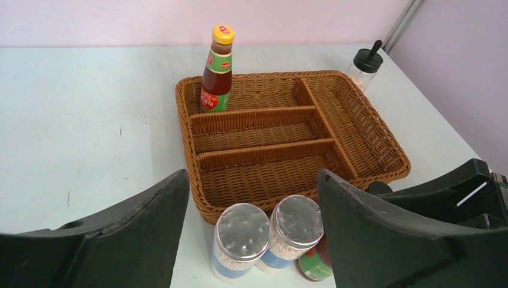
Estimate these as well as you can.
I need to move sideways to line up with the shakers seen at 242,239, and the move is 0.4 inches to the left.
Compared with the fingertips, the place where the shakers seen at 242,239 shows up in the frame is lower.
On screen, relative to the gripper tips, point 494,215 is lower.
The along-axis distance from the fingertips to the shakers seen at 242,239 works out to 0.4 inches.
